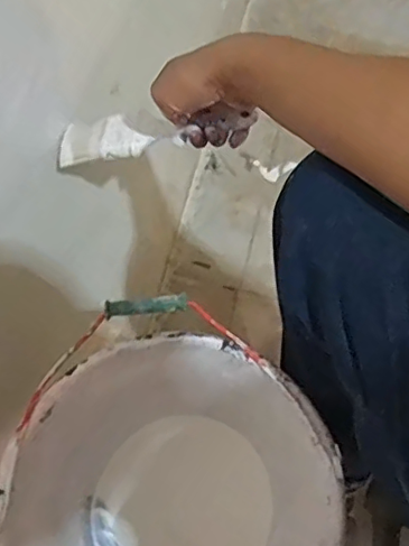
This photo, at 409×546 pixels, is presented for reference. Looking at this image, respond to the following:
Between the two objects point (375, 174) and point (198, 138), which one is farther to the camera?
point (198, 138)

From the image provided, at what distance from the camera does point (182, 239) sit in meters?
1.065

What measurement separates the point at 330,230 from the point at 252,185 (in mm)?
705

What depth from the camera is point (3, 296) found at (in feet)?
2.054

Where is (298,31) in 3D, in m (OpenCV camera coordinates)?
(0.179, -0.455, 1.171)

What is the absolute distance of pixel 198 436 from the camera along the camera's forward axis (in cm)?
74.2

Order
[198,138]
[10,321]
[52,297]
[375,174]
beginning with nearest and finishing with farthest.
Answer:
[375,174]
[198,138]
[10,321]
[52,297]

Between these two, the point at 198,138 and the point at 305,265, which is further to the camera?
the point at 198,138

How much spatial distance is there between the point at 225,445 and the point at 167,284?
371 millimetres

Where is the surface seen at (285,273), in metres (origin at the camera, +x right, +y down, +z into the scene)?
(0.061, 0.000, 0.464)

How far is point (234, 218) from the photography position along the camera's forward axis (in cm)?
109.2

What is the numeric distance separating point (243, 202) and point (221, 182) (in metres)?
0.053

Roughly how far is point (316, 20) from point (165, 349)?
845 mm

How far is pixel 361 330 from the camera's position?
406mm

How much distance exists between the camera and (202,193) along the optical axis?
1.098 metres

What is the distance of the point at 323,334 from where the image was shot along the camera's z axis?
439 millimetres

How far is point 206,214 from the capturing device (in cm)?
109.3

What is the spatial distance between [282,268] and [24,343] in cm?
35.8

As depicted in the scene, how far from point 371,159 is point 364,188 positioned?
0.81 inches

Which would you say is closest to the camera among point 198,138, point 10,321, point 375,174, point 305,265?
point 375,174

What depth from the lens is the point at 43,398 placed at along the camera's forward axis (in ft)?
1.774

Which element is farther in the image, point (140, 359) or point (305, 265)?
point (140, 359)

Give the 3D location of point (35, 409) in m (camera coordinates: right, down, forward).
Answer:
(-0.139, 0.114, 0.535)
